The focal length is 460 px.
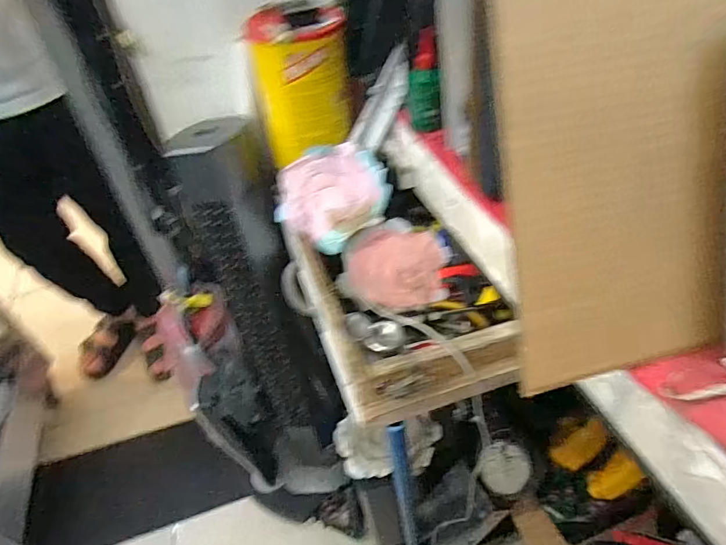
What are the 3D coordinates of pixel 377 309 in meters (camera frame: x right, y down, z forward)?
(0.017, 0.045, 0.558)

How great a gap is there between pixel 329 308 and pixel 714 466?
1.393 ft

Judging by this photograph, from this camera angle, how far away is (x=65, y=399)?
1256 mm

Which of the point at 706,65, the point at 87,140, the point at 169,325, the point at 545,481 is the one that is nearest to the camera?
the point at 706,65

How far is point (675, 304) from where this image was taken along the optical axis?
1.105 feet

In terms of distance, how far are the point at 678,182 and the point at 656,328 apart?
0.346 feet

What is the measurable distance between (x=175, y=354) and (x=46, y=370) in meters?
0.53

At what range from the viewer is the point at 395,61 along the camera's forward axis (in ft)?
2.08

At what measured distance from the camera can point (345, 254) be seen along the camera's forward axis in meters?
0.63

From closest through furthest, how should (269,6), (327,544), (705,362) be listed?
(705,362) < (269,6) < (327,544)

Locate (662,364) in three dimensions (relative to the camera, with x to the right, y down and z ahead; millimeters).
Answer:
(224, 68, 344)

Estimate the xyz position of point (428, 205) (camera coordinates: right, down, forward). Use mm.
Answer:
(92, -93, 642)

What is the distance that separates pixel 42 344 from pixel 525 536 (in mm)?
1258

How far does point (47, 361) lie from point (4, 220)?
416 mm

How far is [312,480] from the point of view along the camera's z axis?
100.3 centimetres

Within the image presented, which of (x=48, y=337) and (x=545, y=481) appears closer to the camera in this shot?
(x=545, y=481)

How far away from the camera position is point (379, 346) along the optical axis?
492mm

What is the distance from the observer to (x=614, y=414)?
400 millimetres

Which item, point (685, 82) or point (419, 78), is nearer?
point (685, 82)

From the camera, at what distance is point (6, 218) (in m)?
1.02

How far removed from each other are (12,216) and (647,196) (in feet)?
4.00

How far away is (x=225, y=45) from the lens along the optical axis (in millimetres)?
644

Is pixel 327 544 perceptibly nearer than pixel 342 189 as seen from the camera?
No
